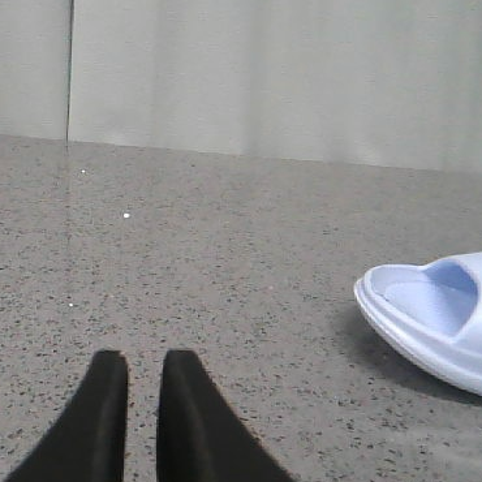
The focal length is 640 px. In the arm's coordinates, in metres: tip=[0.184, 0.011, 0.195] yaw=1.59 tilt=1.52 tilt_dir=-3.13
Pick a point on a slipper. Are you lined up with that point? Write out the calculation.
Slipper: pixel (474, 318)
Where the gripper would land, going straight down: below the image
Offset right in the image ≈ 0.146 m
Offset up in the image ≈ 0.139 m
Image right, in the arm's axes = (cos(yaw), sin(yaw)) = (cos(1.59), sin(1.59)) = (-0.019, 1.000)
Image up, in the arm's axes = (-sin(yaw), cos(yaw)) = (-1.000, -0.019)
Move = offset right · image right + offset up · image up = 0.146 · (-0.019, 1.000) + 0.139 · (-1.000, -0.019) = (-0.142, 0.143) m
Goal = tip + move = (0.184, 0.011) + (-0.142, 0.143) = (0.042, 0.154) m
Distance to move = √((-0.142)² + 0.143²) = 0.202 m
Lined up (within 0.02 m)? 0.202 ≥ 0.02, so no
